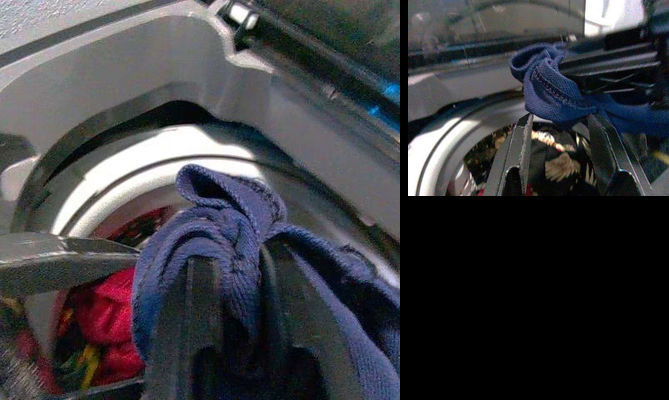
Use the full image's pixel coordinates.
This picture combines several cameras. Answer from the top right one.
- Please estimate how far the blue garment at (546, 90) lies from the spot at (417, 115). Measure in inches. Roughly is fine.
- roughly 11in
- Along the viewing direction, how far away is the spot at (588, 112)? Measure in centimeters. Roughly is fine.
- Around 10cm.
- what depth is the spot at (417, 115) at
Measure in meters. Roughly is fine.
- Its depth is about 0.27m.
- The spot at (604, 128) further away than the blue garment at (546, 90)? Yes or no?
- No
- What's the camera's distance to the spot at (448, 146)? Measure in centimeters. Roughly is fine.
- Looks like 32cm.
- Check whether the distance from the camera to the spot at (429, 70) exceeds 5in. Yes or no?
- Yes
